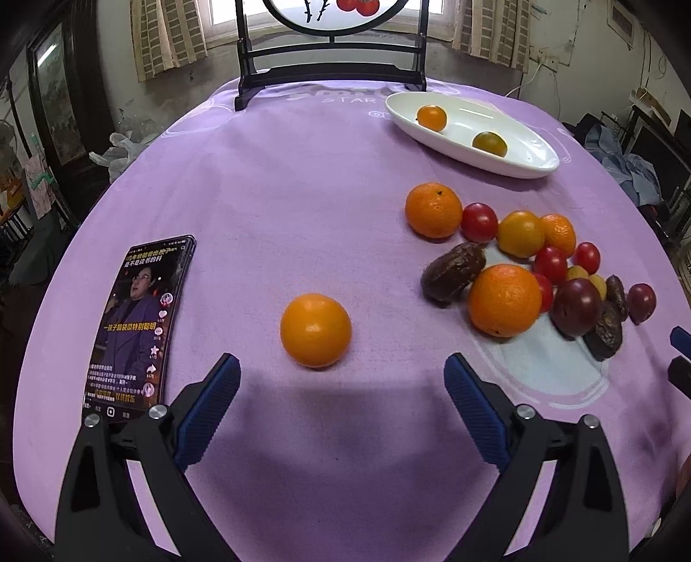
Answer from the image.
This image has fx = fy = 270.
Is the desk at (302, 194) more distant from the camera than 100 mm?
Yes

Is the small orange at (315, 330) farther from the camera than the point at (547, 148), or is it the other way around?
The point at (547, 148)

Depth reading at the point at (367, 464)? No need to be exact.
106 mm

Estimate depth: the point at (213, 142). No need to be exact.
281 mm

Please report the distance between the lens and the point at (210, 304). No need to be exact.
156 mm

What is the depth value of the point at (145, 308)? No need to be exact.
142 mm

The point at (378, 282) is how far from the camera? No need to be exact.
166 mm

